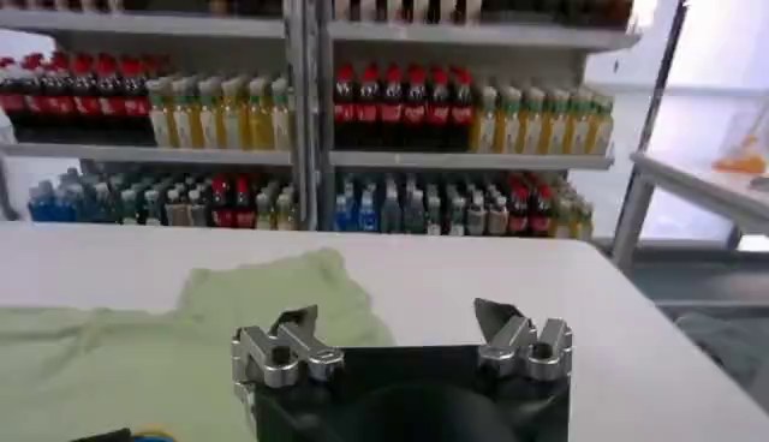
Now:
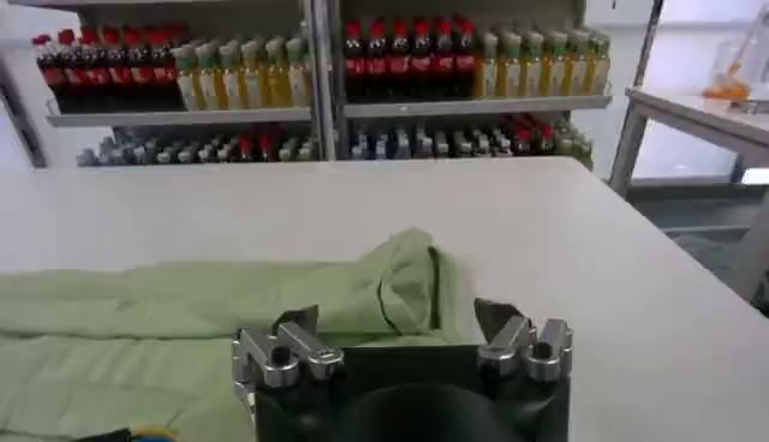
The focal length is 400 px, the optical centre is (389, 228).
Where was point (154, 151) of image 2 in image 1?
[119, 188]
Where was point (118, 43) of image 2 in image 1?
[89, 72]
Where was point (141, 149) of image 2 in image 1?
[103, 185]
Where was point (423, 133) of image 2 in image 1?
[414, 185]
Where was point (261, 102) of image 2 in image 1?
[240, 143]
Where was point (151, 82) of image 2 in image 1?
[121, 114]
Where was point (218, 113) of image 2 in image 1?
[191, 152]
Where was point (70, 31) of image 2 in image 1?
[39, 56]
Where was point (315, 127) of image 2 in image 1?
[297, 174]
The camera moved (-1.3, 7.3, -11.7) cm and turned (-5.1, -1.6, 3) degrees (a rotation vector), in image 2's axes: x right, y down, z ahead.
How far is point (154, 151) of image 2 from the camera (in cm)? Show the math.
Match in image 1: (119, 188)
Lens distortion: small
Without the rotation = (119, 188) rotated by (5.1, 1.6, -3) degrees = (129, 167)
Disparity in x = 129 - 154 = -25 px
Pixels from centre = 129 - 389 = -260 px
Depth = (focal length * move right - pixels from centre * move ahead) / disparity = (400 * (-1.3) - (-260) * (-11.7)) / (-25) = (-520 - 3042) / (-25) = -3562 / (-25) = 142.5 cm
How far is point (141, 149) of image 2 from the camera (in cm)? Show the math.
Match in image 1: (103, 185)
Lens distortion: small
Without the rotation = (103, 185) rotated by (5.1, 1.6, -3) degrees = (114, 164)
Disparity in x = 114 - 141 = -27 px
Pixels from centre = 114 - 389 = -275 px
Depth = (focal length * move right - pixels from centre * move ahead) / disparity = (400 * (-1.3) - (-275) * (-11.7)) / (-27) = (-520 - 3217.5) / (-27) = -3737.5 / (-27) = 138.4 cm
